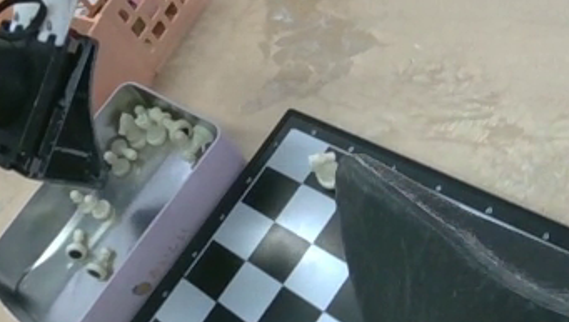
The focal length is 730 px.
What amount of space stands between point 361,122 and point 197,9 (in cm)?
20.3

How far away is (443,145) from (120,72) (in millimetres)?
259

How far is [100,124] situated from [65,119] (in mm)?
96

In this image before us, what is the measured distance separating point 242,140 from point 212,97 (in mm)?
56

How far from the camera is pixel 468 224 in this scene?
11.2cm

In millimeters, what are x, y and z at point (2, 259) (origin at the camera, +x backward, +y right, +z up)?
(-529, -214, -76)

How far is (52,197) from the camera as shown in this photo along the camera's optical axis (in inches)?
21.53

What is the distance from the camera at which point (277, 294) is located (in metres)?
0.462

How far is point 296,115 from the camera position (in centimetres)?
53.0

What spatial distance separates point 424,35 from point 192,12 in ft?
0.677

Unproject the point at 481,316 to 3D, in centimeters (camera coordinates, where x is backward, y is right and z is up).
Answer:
(-9.7, 2.3, -1.9)

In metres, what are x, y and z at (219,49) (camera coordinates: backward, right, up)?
(-0.611, -0.056, 0.095)

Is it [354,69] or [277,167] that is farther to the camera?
[354,69]

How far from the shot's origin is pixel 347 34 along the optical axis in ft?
1.866

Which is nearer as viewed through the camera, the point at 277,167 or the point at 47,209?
the point at 277,167

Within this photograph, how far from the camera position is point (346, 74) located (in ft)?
1.807

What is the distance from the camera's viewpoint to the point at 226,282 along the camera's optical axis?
1.574ft

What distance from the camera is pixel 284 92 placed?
0.562 m

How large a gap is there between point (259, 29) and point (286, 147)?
0.447ft

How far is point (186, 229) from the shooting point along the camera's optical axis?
0.502m
